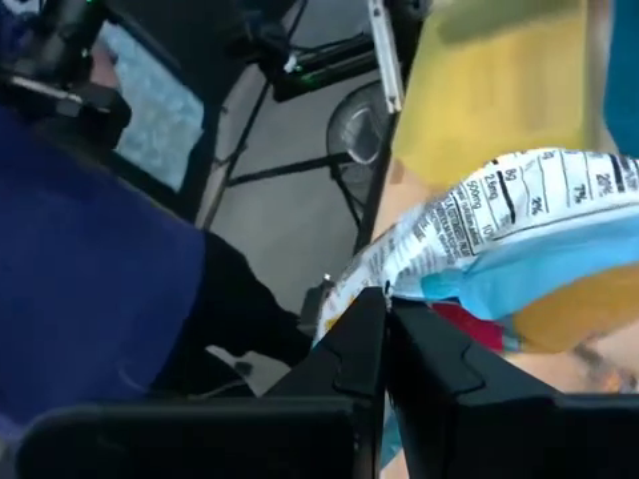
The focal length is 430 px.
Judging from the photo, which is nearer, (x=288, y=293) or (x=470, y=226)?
(x=470, y=226)

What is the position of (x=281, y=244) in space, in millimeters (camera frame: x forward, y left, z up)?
(1987, 167, -20)

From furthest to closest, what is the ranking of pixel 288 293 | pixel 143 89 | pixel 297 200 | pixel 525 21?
pixel 143 89, pixel 297 200, pixel 288 293, pixel 525 21

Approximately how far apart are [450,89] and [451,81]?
0.046 ft

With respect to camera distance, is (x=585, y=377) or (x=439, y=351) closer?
(x=439, y=351)

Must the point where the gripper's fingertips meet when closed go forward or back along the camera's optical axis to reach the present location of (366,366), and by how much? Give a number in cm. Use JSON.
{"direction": "back", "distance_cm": 4.1}

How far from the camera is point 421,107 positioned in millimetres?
512

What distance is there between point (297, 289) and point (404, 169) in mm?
1283

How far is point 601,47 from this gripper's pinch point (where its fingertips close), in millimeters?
426

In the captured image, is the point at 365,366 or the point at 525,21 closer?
the point at 365,366

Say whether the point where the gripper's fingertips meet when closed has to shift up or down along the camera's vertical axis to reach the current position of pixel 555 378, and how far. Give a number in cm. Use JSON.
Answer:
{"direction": "down", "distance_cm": 8.9}

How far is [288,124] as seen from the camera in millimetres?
2522

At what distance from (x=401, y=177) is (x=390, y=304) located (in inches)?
17.67

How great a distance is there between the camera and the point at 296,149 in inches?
91.80

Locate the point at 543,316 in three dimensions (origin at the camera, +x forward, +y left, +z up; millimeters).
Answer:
(105, -56, -19)

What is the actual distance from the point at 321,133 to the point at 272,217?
0.524 m

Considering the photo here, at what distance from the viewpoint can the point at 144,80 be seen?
248.2 cm

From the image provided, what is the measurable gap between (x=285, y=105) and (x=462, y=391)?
274.5 centimetres

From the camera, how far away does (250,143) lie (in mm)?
2676

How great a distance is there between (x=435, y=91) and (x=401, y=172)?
0.389 feet

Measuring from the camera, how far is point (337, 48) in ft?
2.458

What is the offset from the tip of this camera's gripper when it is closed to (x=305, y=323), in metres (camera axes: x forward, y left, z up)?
(0.315, 0.031, -0.064)

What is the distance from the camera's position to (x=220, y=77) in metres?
3.088

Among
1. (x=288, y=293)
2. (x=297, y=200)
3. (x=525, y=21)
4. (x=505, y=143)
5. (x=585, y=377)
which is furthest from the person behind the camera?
(x=297, y=200)

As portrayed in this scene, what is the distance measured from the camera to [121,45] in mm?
2435

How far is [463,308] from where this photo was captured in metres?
0.102

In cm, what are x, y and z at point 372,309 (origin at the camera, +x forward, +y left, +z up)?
(9.1, -1.1, -1.5)
